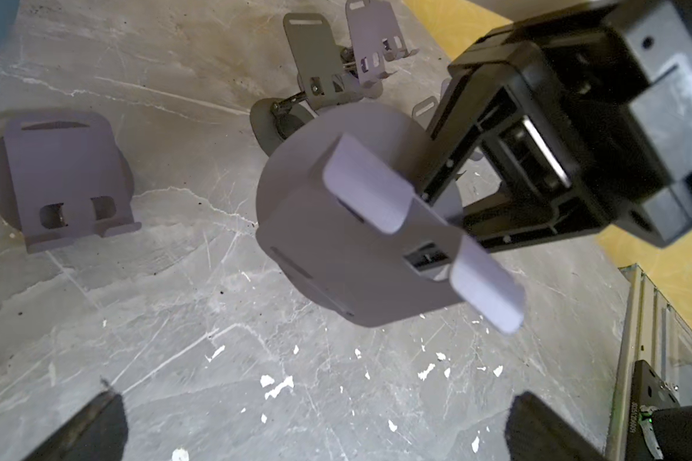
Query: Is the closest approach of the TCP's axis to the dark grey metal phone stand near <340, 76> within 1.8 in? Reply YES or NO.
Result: YES
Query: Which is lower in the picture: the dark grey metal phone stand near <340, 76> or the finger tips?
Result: the finger tips
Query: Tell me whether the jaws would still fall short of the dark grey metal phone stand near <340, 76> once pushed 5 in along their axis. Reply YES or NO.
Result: YES
